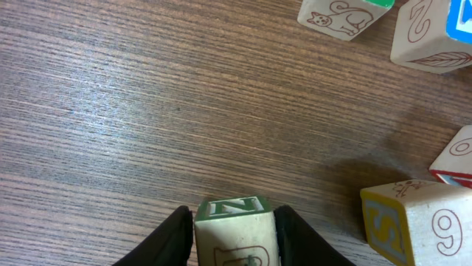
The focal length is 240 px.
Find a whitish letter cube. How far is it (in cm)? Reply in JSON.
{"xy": [234, 221], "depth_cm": 8.7}
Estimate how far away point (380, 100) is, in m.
0.124
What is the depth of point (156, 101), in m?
0.118
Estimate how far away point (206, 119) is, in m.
0.119
